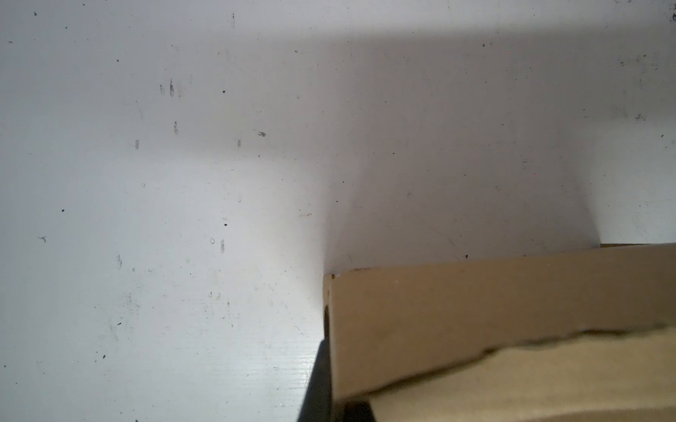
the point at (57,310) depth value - 0.240 metres
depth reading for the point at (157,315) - 0.245 metres
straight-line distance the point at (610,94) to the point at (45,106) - 0.571 metres
